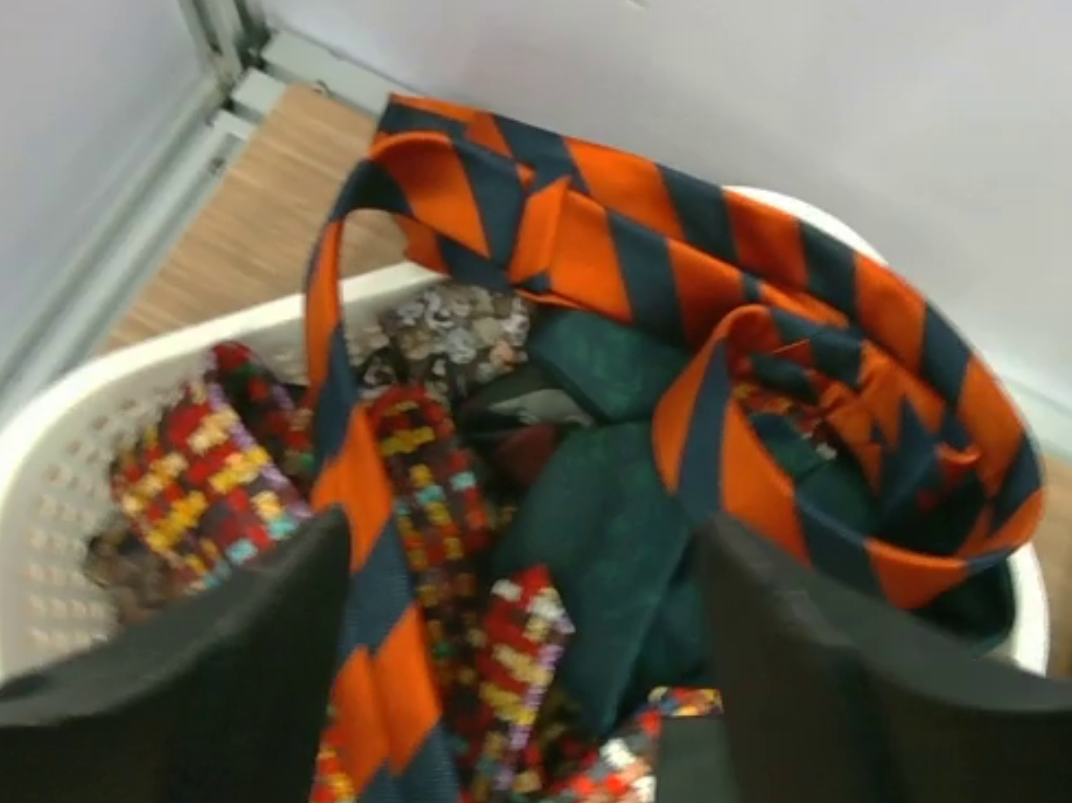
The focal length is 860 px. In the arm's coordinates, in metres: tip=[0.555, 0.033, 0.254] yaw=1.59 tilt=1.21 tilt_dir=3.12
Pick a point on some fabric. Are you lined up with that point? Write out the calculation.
Fabric: pixel (506, 206)
Where the gripper would land if lowered straight down: (490, 611)
Error right in the picture ≈ 0.001 m
Error up in the picture ≈ 0.127 m
Picture right, in the arm's axes = (cos(yaw), sin(yaw)) = (cos(1.59), sin(1.59)) = (-0.019, 1.000)
Picture up, in the arm's axes = (-sin(yaw), cos(yaw)) = (-1.000, -0.019)
Move = error right · picture right + error up · picture up = 0.001 · (-0.019, 1.000) + 0.127 · (-1.000, -0.019) = (-0.127, -0.001) m
Target = tip + move = (0.555, 0.033) + (-0.127, -0.001) = (0.428, 0.032) m
Length of the move = √((-0.127)² + (-0.001)²) = 0.127 m
Lined up (within 0.02 m)? 0.127 ≥ 0.02, so no
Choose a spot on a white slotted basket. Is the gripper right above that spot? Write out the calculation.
White slotted basket: pixel (38, 502)
Where the gripper would land if lowered straight down: (490, 611)
Error right in the picture ≈ -0.156 m
Error up in the picture ≈ 0.040 m
Picture right, in the arm's axes = (cos(yaw), sin(yaw)) = (cos(1.59), sin(1.59)) = (-0.019, 1.000)
Picture up, in the arm's axes = (-sin(yaw), cos(yaw)) = (-1.000, -0.019)
Move = error right · picture right + error up · picture up = -0.156 · (-0.019, 1.000) + 0.040 · (-1.000, -0.019) = (-0.037, -0.157) m
Target = tip + move = (0.555, 0.033) + (-0.037, -0.157) = (0.518, -0.124) m
Length of the move = √((-0.037)² + (-0.157)²) = 0.161 m
Lined up (within 0.02 m)? 0.161 ≥ 0.02, so no
